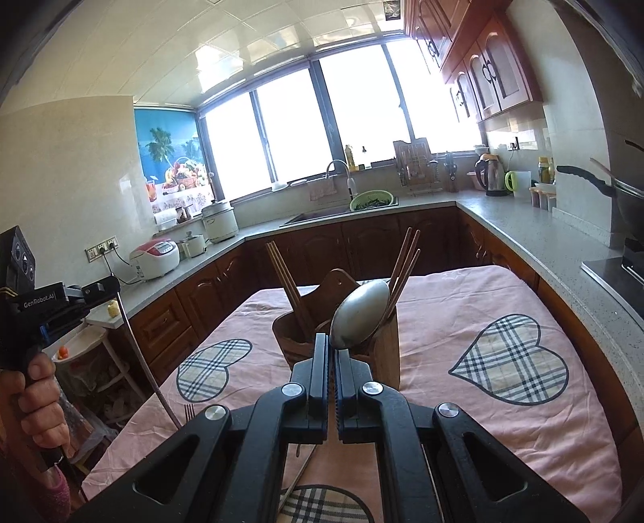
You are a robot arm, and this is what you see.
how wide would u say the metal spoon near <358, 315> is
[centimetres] 2.1 cm or so.
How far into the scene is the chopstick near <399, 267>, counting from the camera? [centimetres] About 26.3 cm from the camera.
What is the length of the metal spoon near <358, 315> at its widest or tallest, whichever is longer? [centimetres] 4.0 cm, roughly.
